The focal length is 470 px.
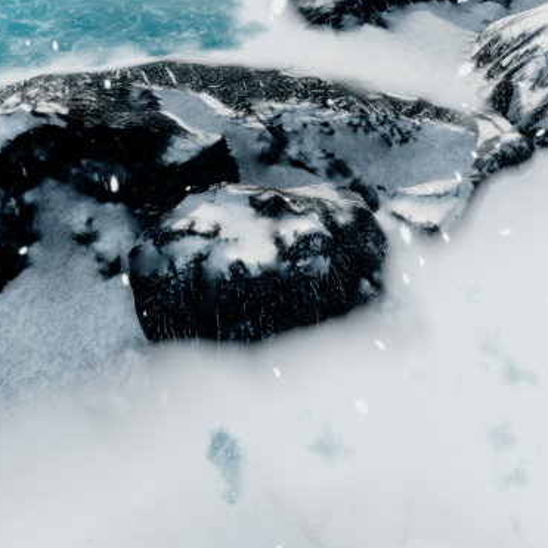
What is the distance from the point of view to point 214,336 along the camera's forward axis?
143 inches

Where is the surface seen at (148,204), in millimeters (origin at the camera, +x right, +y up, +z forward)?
(-1067, 599, 3854)

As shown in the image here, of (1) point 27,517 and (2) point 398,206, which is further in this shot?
(2) point 398,206

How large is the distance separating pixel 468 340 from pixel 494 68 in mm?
3616

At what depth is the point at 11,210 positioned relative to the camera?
345 centimetres

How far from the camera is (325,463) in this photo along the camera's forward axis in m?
3.57

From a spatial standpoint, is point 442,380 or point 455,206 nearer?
point 442,380

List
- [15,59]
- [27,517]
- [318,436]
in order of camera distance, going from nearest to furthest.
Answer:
[27,517] → [318,436] → [15,59]

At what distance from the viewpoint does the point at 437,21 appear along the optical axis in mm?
6648

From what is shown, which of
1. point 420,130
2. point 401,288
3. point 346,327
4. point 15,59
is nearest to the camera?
point 346,327

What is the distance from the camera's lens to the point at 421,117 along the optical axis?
17.5 feet

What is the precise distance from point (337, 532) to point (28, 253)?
9.29 ft

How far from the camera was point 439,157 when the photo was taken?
16.4 ft

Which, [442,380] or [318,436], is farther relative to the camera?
[442,380]

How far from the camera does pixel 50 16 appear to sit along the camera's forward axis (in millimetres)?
6606

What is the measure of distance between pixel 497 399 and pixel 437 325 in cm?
66

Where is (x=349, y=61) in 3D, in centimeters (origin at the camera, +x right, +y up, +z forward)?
(99, 286, 610)

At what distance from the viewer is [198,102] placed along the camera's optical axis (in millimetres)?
4600

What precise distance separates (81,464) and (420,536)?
7.20 feet

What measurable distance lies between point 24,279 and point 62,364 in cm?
69

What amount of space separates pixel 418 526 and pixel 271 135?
10.9ft

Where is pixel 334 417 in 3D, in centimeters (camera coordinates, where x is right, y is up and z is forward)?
(42, -102, 373)

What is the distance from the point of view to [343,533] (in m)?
3.23
